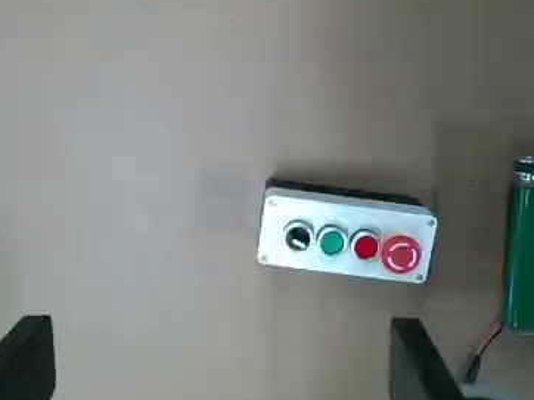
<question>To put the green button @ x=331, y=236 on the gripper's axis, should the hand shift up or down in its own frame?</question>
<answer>down</answer>
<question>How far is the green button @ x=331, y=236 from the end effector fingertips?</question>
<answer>40.9 cm</answer>
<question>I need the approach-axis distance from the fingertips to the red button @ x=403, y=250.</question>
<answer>38.4 cm</answer>
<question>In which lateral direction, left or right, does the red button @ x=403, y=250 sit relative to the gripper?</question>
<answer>right</answer>
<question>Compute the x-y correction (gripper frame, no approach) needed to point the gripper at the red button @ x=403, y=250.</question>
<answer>right 14.3 cm; down 10.3 cm</answer>
